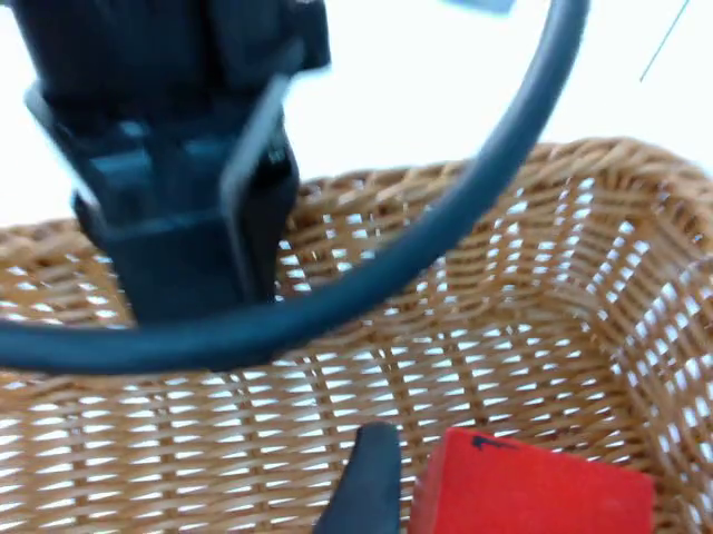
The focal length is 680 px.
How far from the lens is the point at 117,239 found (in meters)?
0.12

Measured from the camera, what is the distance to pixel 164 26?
0.15 metres

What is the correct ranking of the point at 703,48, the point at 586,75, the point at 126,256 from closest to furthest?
the point at 126,256 < the point at 703,48 < the point at 586,75

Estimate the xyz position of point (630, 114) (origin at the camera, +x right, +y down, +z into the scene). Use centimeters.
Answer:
(24.5, -15.5, 61.2)

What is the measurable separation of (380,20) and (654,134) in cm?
26.7

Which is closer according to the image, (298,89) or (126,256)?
(126,256)

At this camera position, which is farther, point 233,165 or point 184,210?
point 233,165

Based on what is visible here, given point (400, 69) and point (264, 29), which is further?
point (400, 69)

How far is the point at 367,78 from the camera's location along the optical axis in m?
0.59

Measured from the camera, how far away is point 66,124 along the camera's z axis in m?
0.15

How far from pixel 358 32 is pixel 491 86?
131 millimetres

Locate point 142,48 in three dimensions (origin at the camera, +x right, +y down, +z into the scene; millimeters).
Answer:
(-45, -51, 146)

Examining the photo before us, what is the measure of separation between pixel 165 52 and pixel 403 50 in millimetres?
505

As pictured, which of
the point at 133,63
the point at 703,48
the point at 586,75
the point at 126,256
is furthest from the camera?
the point at 586,75

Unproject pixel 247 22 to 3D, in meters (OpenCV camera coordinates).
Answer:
(-0.025, -0.062, 0.161)

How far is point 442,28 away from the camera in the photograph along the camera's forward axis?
63.9 cm

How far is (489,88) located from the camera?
60.7 centimetres

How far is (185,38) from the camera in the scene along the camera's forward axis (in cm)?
15.0

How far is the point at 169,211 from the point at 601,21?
2.150 ft

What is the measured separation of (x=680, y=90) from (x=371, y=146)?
0.29m

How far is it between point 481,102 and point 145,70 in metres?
0.49

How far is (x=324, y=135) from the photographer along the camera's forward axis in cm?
55.5

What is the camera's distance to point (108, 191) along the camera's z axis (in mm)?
141
